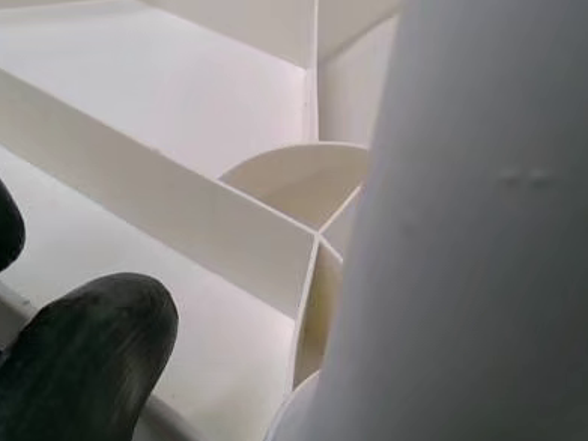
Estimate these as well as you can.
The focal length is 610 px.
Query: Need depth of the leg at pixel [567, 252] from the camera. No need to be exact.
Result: 2 inches
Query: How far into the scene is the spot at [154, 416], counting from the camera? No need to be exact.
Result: 4 inches
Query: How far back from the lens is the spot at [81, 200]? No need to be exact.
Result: 7 inches
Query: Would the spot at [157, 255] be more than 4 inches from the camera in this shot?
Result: yep
